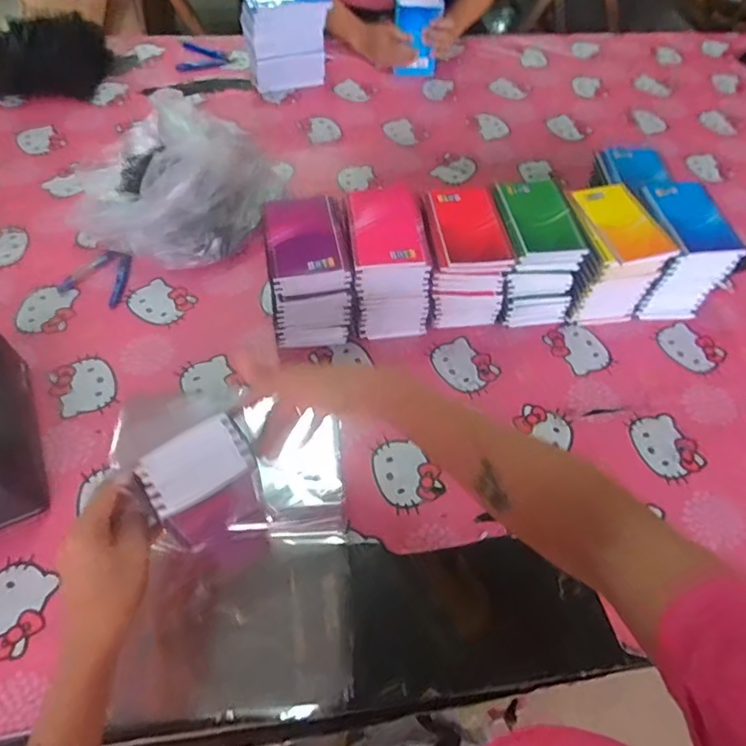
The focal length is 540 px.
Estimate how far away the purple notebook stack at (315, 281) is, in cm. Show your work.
Opposite edges: (301, 198), (317, 347)
Actual size: about 19.3 cm
Size in pixels = sqrt((317 - 301)^2 + (347 - 198)^2) = 150 px
Distance from the camera = focal length * actual size / size in pixels = 540 * 19.3 / 150 = 69.5 cm
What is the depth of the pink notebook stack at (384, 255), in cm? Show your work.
Opposite edges: (386, 188), (400, 338)
Actual size: about 20.0 cm
Size in pixels = sqrt((400 - 386)^2 + (338 - 188)^2) = 151 px
Distance from the camera = focal length * actual size / size in pixels = 540 * 20.0 / 151 = 71.5 cm
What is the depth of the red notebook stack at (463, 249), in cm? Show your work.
Opposite edges: (466, 187), (476, 326)
Actual size: about 18.8 cm
Size in pixels = sqrt((476 - 466)^2 + (326 - 187)^2) = 139 px
Distance from the camera = focal length * actual size / size in pixels = 540 * 18.8 / 139 = 73.0 cm
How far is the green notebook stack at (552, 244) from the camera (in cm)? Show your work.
Opposite edges: (545, 179), (545, 325)
Actual size: about 20.2 cm
Size in pixels = 325 - 179 = 146 px
Distance from the camera = focal length * actual size / size in pixels = 540 * 20.2 / 146 = 74.7 cm
